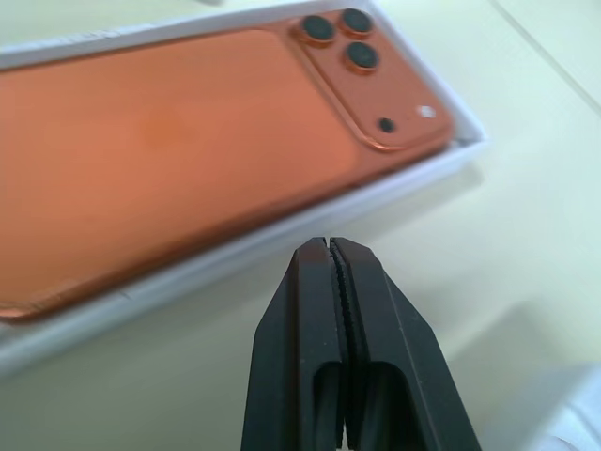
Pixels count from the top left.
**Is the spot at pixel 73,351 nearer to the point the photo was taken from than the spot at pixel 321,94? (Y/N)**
Y

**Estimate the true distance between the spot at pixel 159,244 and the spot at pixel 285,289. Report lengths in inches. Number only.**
1.7

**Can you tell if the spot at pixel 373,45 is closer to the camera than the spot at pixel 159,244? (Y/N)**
N

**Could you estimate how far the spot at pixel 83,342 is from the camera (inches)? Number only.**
4.0

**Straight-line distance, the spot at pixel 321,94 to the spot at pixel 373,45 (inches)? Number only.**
1.5

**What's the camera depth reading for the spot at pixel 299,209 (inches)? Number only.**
4.6

